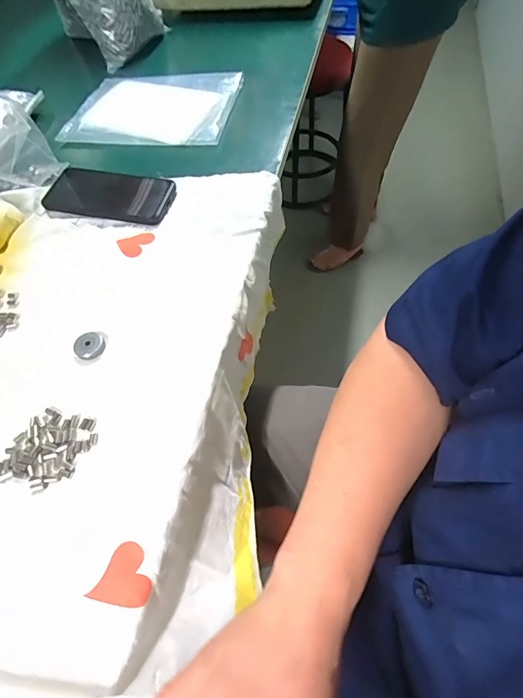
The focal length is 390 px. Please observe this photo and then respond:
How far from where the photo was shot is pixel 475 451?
0.676ft

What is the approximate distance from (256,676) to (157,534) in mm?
126

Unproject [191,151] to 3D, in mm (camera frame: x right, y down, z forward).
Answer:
(-101, -285, 556)

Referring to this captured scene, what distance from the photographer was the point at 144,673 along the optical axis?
0.268 metres

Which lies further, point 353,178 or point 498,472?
point 353,178

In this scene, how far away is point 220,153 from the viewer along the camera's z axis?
1.790 ft

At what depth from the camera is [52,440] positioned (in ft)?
1.121

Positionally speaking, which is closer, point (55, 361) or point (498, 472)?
point (498, 472)

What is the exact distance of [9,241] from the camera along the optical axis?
1.575ft

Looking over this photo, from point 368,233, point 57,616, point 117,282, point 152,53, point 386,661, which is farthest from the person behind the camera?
point 368,233

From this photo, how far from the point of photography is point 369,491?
251mm

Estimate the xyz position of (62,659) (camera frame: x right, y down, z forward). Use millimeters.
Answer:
(-136, 212, 263)

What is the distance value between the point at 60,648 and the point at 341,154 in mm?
1370

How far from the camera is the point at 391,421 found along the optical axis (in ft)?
0.865

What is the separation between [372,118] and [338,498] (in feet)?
3.879

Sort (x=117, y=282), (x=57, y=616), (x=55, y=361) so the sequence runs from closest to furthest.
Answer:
(x=57, y=616) < (x=55, y=361) < (x=117, y=282)

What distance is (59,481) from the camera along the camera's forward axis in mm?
324

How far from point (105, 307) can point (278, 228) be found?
0.893 feet

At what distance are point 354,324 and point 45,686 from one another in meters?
1.427

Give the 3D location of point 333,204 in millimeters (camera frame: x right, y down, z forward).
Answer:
(270, -541, 1440)

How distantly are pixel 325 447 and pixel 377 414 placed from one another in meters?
0.043

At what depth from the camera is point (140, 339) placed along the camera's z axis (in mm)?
393
